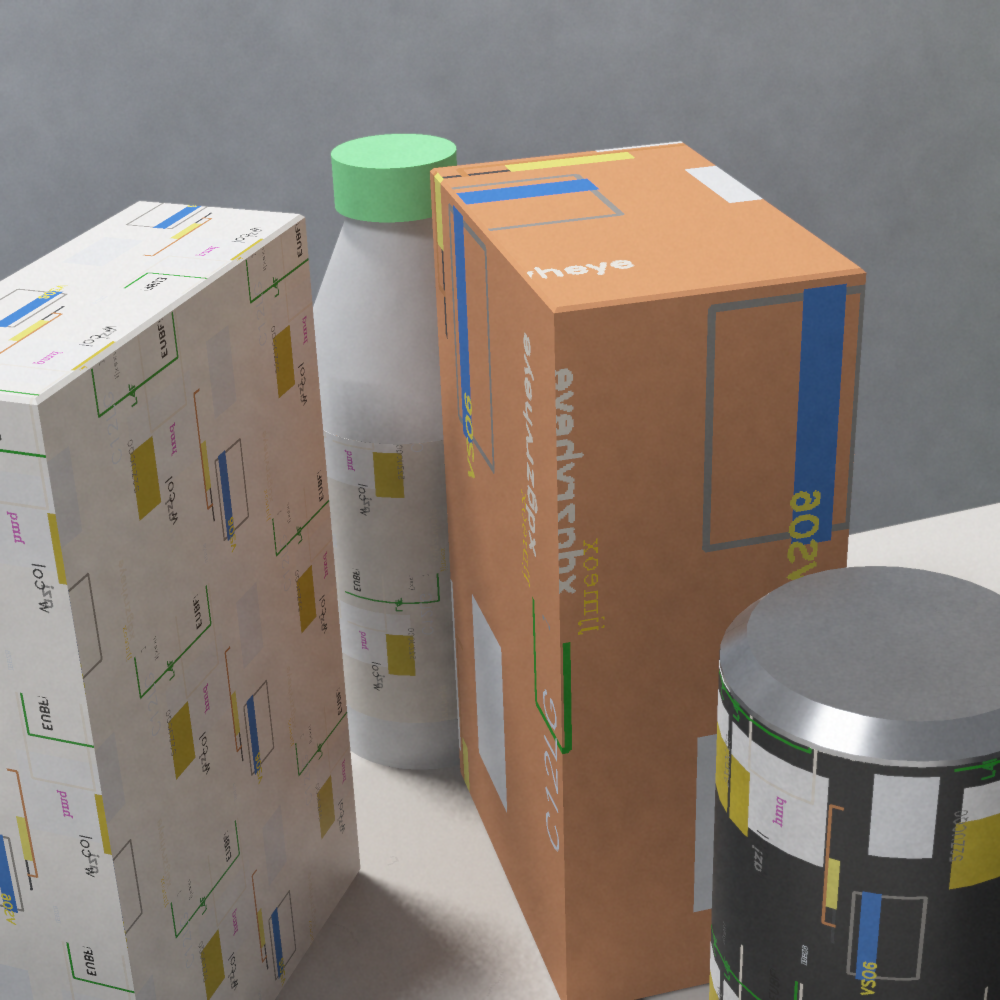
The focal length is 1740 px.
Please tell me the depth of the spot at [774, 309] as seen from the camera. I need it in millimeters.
The estimated depth of the spot at [774, 309] from the camera is 320 mm.
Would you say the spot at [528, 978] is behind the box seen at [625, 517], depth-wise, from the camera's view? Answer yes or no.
yes
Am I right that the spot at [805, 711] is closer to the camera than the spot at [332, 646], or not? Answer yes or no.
yes
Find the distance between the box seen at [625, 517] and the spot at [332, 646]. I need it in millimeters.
The vector from the box seen at [625, 517] to the spot at [332, 646] has a length of 94 mm.
